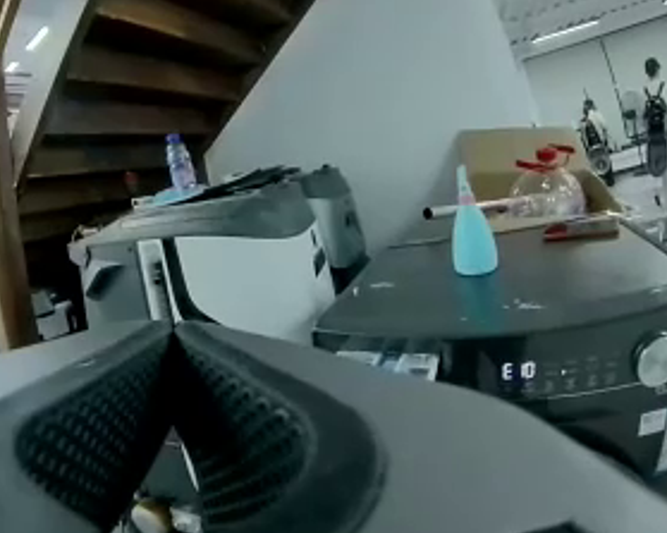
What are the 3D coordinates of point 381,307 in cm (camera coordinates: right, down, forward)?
(8.4, 7.1, 69.1)

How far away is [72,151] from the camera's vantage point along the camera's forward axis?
1.370 meters

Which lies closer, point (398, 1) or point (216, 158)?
point (398, 1)

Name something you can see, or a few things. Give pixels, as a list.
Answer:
- lit display [524,374]
- round knob [658,359]

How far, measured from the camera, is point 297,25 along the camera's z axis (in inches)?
70.38

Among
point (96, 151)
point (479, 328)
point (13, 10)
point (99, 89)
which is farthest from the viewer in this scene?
point (96, 151)

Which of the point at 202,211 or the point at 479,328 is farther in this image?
the point at 202,211

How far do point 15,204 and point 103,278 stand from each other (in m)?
0.834

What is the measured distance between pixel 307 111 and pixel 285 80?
0.234 meters

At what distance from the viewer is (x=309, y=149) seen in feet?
6.704

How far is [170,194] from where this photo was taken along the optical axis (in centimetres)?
105.3

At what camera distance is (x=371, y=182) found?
6.661ft

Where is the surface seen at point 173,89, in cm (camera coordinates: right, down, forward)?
(-73.0, -82.7, 145.0)

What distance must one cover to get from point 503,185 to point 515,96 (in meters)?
0.630

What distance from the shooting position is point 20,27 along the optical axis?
1173mm

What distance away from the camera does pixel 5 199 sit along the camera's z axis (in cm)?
110.7

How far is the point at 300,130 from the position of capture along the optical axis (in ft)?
6.624

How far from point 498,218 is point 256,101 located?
58.12 inches
